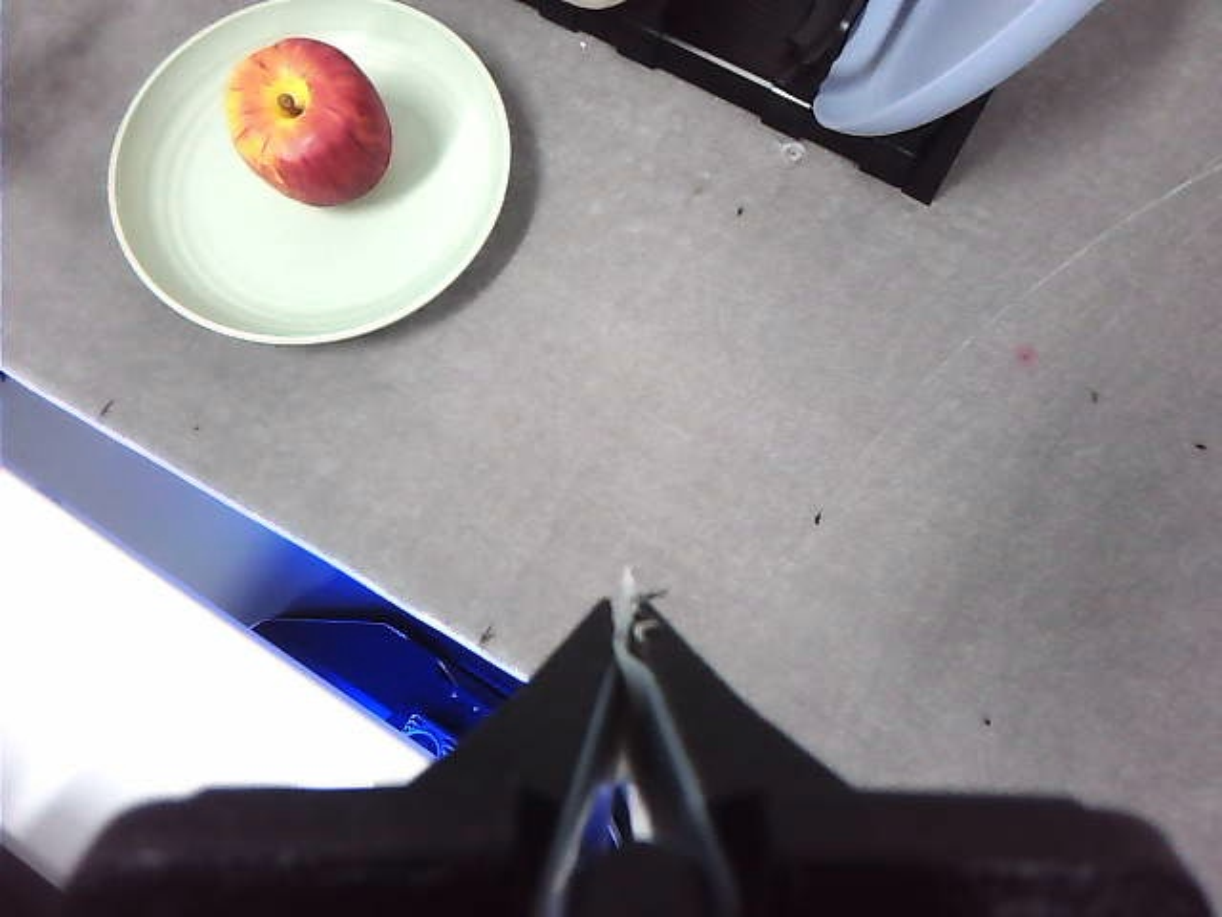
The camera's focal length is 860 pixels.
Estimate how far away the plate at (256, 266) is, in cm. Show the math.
True size ≈ 19.6 cm
Edges: (109, 171), (506, 171)
Size in pixels = 506 - 109 = 397 px
Depth = focal length * true size / size in pixels = 860 * 19.6 / 397 = 42.5 cm
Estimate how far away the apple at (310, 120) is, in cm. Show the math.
True size ≈ 6.6 cm
Edges: (257, 173), (360, 71)
Size in pixels = sqrt((360 - 257)^2 + (173 - 71)^2) = 145 px
Depth = focal length * true size / size in pixels = 860 * 6.6 / 145 = 39.1 cm
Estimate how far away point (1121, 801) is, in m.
0.371
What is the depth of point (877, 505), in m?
0.406
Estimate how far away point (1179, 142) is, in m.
0.455
